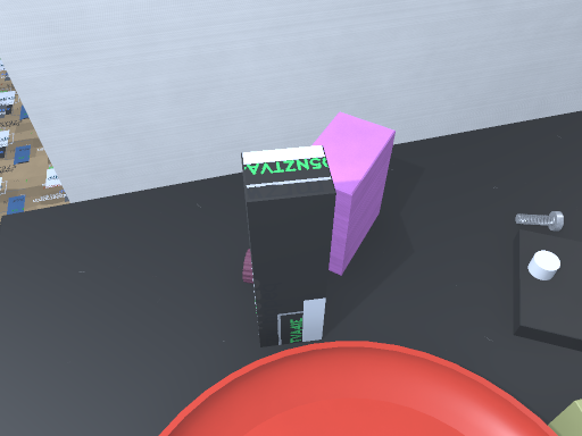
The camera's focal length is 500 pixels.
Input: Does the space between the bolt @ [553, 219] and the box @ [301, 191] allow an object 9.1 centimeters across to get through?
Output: Yes.
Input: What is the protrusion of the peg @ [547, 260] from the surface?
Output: 1.1 centimeters.
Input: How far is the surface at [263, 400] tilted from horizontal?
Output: 28°.
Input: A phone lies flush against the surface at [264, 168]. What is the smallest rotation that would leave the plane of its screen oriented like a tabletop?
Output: 0°.
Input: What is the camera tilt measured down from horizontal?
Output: 49°.
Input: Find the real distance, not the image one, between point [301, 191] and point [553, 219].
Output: 25.3 centimeters.
